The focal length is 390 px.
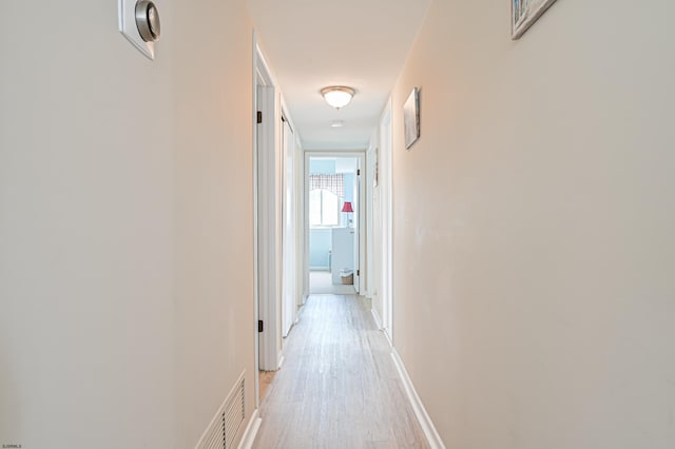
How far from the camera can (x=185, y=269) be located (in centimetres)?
118

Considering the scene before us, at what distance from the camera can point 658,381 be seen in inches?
23.3

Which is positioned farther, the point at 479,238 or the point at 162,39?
the point at 479,238

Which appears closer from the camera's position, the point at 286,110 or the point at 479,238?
the point at 479,238

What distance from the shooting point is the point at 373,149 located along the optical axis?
5.07 m

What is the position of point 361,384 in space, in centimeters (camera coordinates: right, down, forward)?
(17, 116, 284)

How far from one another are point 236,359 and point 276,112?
1977 mm

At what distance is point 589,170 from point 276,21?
1.98 metres

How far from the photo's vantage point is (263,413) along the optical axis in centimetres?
240

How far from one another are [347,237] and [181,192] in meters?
6.03

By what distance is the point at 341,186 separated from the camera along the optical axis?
9.38 meters

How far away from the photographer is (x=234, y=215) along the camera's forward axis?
1.81 meters

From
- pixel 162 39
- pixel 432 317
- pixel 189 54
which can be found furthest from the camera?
pixel 432 317

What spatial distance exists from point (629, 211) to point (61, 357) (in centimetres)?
97

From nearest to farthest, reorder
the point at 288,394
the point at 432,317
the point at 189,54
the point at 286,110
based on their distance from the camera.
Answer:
the point at 189,54 → the point at 432,317 → the point at 288,394 → the point at 286,110

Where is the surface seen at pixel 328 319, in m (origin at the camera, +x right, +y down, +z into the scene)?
(-0.11, 1.14, 4.68)

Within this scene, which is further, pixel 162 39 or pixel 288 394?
pixel 288 394

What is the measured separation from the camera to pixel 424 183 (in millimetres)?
2254

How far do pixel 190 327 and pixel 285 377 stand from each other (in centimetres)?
193

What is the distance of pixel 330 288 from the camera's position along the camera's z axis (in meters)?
6.80

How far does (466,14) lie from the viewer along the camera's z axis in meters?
1.49

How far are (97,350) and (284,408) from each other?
197cm

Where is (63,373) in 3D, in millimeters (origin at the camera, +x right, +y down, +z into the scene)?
(-453, 247, 646)
